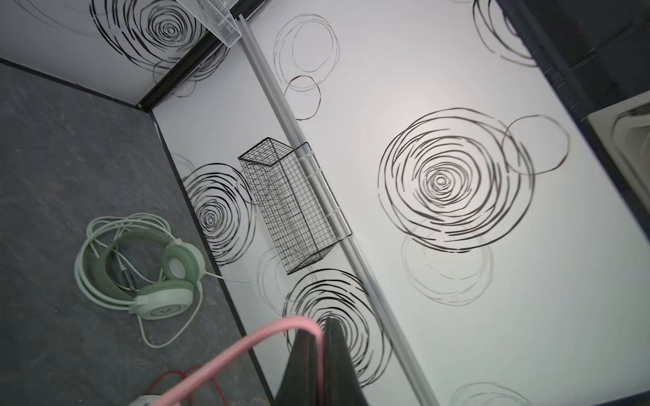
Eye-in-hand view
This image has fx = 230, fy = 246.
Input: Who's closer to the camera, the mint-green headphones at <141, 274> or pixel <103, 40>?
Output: The mint-green headphones at <141, 274>.
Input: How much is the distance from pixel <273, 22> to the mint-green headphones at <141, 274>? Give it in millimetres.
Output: 713 millimeters.
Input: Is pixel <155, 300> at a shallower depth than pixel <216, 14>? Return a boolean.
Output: True
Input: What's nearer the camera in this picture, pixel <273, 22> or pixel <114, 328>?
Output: Pixel <114, 328>.
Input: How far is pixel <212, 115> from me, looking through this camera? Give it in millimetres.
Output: 754 millimeters.
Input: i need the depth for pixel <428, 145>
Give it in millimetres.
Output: 552 millimeters.
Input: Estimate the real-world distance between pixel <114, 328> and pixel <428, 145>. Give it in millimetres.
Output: 752 millimeters.
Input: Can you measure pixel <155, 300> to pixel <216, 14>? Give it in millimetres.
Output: 627 millimeters.
